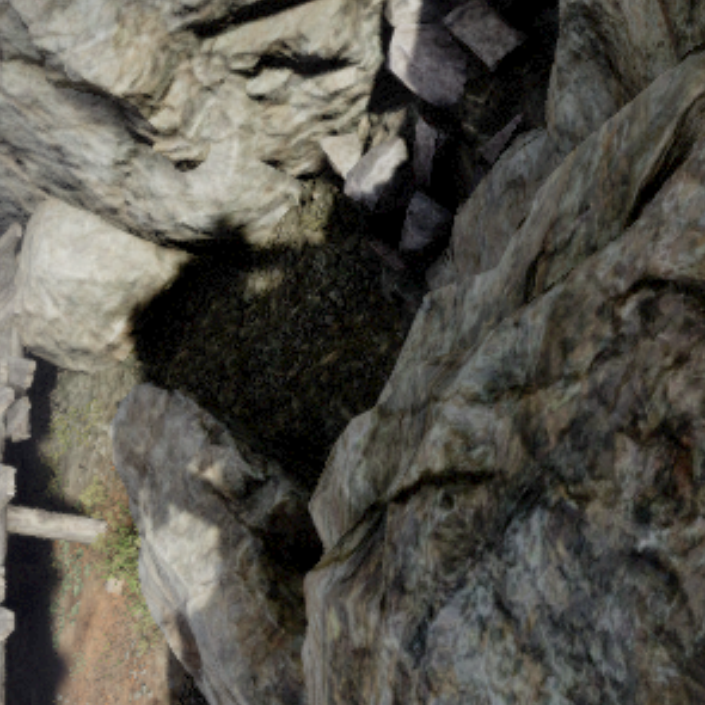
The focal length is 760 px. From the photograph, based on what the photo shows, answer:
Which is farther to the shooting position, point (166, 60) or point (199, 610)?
point (166, 60)

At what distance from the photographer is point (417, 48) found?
9.63 meters

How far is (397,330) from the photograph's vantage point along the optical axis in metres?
10.5

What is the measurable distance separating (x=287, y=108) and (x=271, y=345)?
12.3ft

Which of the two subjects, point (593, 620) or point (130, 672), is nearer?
point (593, 620)

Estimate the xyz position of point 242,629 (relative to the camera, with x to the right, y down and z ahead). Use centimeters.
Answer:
(-97, 233, 715)

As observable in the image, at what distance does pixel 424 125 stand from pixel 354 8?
2548 mm

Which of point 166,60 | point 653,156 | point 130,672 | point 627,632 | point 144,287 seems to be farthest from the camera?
point 144,287

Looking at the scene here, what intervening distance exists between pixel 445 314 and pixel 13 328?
47.5 ft

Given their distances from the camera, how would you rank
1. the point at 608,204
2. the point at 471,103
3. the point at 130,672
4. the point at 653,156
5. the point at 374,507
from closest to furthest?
the point at 653,156 → the point at 608,204 → the point at 374,507 → the point at 471,103 → the point at 130,672

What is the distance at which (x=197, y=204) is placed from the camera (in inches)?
488

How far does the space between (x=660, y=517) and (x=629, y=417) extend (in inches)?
10.3

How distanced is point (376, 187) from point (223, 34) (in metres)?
3.49

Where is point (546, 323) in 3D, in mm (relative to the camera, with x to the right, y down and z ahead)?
(601, -109, 2406)

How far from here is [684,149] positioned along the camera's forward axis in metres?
2.27

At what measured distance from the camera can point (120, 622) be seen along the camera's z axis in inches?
527

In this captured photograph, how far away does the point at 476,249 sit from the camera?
25.1ft

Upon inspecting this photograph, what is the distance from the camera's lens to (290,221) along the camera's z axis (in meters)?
12.8

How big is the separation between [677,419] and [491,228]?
18.3ft

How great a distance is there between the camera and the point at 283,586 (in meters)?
7.45

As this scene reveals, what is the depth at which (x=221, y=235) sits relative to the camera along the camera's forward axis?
41.8 feet

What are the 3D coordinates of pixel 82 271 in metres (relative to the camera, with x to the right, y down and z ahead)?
(-5.02, -1.60, 14.05)

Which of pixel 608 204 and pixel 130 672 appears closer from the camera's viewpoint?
pixel 608 204
